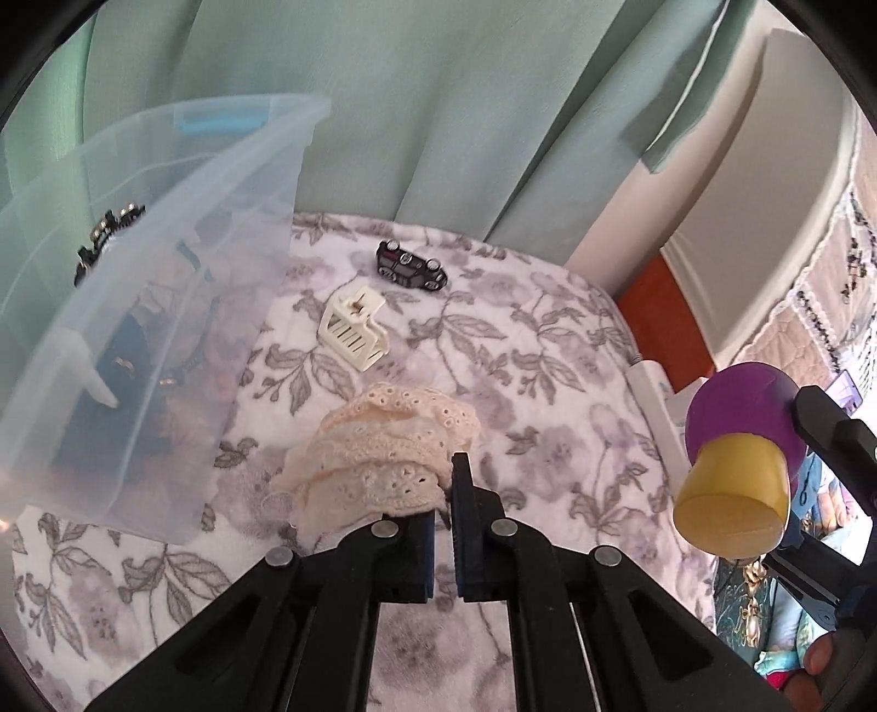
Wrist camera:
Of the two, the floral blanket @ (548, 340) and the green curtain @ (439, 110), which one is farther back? My answer is the floral blanket.
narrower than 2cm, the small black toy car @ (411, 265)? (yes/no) no
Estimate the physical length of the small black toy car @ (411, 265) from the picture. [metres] I'd say 0.071m.
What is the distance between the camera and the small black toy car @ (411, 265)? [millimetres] The camera is 288mm from the small black toy car @ (411, 265).
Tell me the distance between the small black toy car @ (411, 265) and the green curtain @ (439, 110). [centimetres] Somewhere around 14.9cm.
